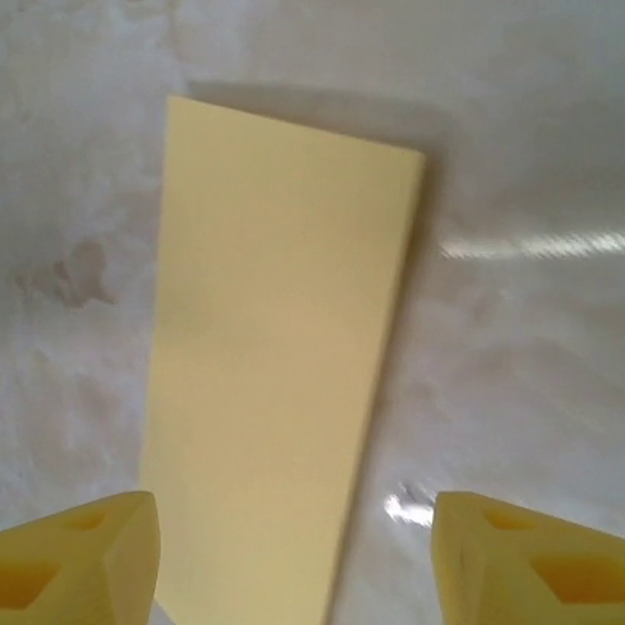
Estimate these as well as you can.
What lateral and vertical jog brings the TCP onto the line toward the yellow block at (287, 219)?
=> Move 0.2 centimeters to the left and 1.7 centimeters up.
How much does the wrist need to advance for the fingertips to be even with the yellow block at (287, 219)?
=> 9.7 centimeters forward.
